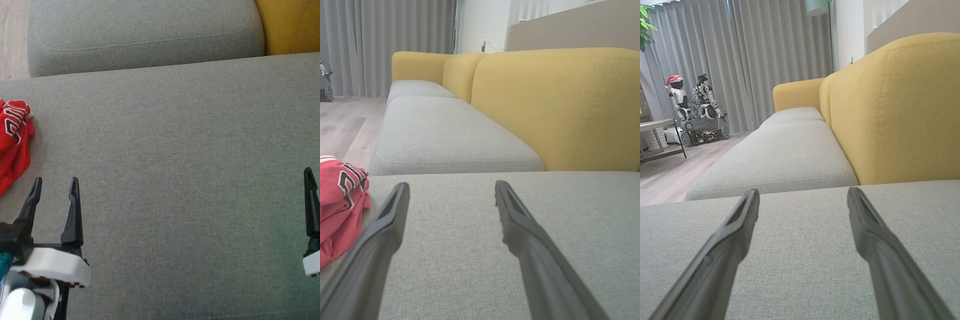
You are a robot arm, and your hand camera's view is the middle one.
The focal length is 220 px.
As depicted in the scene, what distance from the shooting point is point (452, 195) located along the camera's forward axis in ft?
1.25

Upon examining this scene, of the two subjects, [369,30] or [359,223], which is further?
[369,30]

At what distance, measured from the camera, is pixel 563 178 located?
1.737 ft

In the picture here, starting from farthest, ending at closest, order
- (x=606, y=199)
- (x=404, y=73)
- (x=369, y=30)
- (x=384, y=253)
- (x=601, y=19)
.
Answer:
(x=369, y=30), (x=404, y=73), (x=601, y=19), (x=606, y=199), (x=384, y=253)

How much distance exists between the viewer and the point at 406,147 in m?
0.64

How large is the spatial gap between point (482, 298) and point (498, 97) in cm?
108.9

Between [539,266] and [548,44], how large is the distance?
4.877 ft

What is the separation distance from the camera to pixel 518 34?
5.428ft

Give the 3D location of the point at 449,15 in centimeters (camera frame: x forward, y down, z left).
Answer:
(326.1, -215.9, 45.4)

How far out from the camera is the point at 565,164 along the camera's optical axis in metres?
0.74

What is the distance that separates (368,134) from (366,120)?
17.58 inches

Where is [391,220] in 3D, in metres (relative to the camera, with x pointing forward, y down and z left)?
(0.077, 0.023, 0.033)

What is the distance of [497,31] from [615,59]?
5.079ft

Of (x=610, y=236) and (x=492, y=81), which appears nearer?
(x=610, y=236)

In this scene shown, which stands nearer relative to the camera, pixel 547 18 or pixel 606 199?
pixel 606 199

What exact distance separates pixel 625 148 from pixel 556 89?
282 mm

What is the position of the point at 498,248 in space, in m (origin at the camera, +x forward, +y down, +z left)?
(0.281, 0.115, -0.023)

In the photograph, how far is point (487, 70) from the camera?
4.439 feet

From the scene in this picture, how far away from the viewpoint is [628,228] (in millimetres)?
359

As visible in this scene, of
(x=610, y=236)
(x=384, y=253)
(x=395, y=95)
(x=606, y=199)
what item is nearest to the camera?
(x=384, y=253)

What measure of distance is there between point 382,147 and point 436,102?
0.74 meters

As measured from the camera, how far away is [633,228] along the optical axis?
364mm

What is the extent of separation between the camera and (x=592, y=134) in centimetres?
68.2
